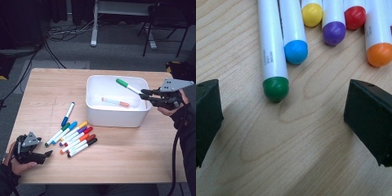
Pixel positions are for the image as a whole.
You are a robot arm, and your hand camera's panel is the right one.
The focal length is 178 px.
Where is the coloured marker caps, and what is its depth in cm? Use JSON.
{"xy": [277, 86], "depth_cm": 9.6}
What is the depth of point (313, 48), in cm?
12.4
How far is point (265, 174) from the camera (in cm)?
9.0
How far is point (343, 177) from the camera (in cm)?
9.0
